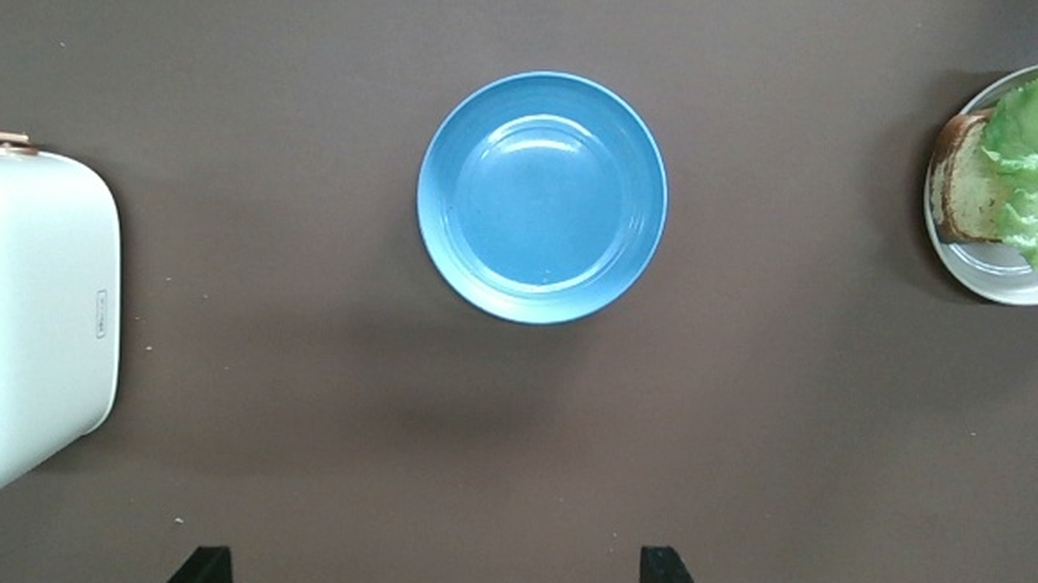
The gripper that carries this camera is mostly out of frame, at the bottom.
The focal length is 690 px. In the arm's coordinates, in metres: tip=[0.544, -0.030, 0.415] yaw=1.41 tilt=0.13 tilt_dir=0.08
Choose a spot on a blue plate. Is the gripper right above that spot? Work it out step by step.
Blue plate: pixel (541, 189)
Spot straight below the gripper: (454, 272)
Gap right in the image ≈ 0.072 m
Gap up in the image ≈ 0.063 m
Image right, in the arm's axes = (cos(yaw), sin(yaw)) = (cos(1.41), sin(1.41)) = (0.160, 0.987)
Image up, in the arm's axes = (-sin(yaw), cos(yaw)) = (-0.987, 0.160)
Move = gap right × image right + gap up × image up = 0.072 × (0.160, 0.987) + 0.063 × (-0.987, 0.160) = (-0.051, 0.081) m
Target = tip + move = (0.544, -0.030) + (-0.051, 0.081) = (0.493, 0.051) m
Length of the move = √((-0.051)² + 0.081²) = 0.096 m
Lined up (within 0.02 m)? 0.096 ≥ 0.02, so no
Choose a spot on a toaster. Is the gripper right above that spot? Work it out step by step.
Toaster: pixel (9, 221)
Spot straight below the gripper: (454, 272)
Gap right in the image ≈ -0.271 m
Gap up in the image ≈ 0.058 m
Image right, in the arm's axes = (cos(yaw), sin(yaw)) = (cos(1.41), sin(1.41)) = (0.160, 0.987)
Image up, in the arm's axes = (-sin(yaw), cos(yaw)) = (-0.987, 0.160)
Move = gap right × image right + gap up × image up = -0.271 × (0.160, 0.987) + 0.058 × (-0.987, 0.160) = (-0.101, -0.258) m
Target = tip + move = (0.544, -0.030) + (-0.101, -0.258) = (0.443, -0.288) m
Length of the move = √((-0.101)² + (-0.258)²) = 0.277 m
Lined up (within 0.02 m)? 0.277 ≥ 0.02, so no
